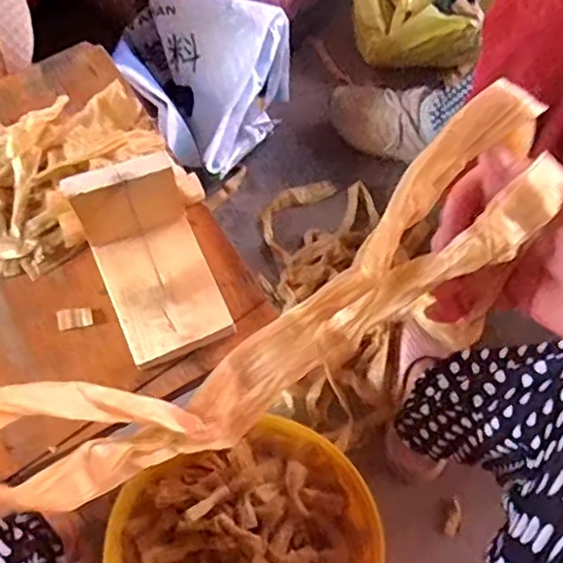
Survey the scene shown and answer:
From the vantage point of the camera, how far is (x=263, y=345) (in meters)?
0.305

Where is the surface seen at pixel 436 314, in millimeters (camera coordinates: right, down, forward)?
(83, 18, 344)

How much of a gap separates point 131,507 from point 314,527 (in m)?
0.180

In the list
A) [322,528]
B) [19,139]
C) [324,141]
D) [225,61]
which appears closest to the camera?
[19,139]

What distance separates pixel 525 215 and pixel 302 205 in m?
0.778

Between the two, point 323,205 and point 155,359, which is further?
point 323,205

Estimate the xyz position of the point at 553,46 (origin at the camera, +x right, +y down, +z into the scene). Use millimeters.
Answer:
(287, -247, 690)

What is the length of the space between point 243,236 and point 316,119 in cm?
25.3

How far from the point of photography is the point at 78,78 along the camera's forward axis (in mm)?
599

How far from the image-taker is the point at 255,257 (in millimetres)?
997

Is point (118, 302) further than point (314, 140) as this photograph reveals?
No

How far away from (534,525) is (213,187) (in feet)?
2.430

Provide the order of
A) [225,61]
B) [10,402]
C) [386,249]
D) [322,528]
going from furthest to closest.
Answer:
[225,61]
[322,528]
[386,249]
[10,402]

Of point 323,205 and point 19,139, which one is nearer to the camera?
point 19,139

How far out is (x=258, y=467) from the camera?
618mm

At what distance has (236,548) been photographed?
1.950ft

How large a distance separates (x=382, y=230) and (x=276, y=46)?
2.503ft

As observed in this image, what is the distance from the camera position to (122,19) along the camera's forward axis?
40.40 inches

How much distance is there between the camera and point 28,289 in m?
0.500

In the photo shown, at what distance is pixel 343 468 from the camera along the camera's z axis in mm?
653

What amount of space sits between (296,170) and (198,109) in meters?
0.192

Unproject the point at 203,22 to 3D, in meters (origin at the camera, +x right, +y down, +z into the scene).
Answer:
(-0.118, -0.389, 0.990)

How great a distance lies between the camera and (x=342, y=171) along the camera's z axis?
3.599 ft
